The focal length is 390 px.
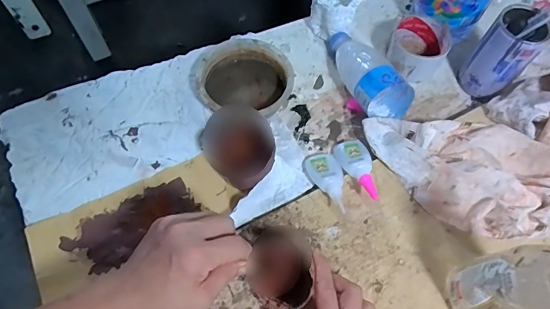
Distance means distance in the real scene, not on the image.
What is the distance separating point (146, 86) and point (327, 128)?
0.260 m

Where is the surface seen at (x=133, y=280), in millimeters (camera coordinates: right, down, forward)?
(-111, 99, 304)

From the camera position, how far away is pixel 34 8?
81.3 centimetres

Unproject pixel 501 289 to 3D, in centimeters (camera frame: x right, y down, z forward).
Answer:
(19.2, 11.4, 32.9)

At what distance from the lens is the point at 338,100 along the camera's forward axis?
557 mm

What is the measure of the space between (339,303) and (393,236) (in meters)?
0.120

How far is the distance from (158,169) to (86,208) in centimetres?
9.6

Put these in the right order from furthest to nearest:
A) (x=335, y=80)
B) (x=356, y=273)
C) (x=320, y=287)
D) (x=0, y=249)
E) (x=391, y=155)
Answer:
(x=0, y=249) → (x=335, y=80) → (x=391, y=155) → (x=356, y=273) → (x=320, y=287)

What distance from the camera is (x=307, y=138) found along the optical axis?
52.9 centimetres

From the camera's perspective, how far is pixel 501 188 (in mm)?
446

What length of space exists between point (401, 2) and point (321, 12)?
175 mm

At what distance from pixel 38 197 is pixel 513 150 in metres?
0.586

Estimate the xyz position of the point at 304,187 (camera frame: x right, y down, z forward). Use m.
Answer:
(0.037, 0.042, 0.489)

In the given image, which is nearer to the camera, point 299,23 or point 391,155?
point 391,155

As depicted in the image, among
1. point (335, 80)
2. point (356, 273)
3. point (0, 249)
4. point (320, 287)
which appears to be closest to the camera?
point (320, 287)

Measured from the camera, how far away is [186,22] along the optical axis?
1.618 m

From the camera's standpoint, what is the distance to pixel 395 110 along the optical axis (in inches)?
20.59

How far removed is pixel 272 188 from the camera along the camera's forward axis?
1.587 feet

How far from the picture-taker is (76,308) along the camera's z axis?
30.0cm

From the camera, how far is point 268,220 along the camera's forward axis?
0.455 meters

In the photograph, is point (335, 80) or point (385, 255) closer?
point (385, 255)

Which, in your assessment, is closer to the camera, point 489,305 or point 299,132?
point 489,305

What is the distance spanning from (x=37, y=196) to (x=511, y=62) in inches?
24.35
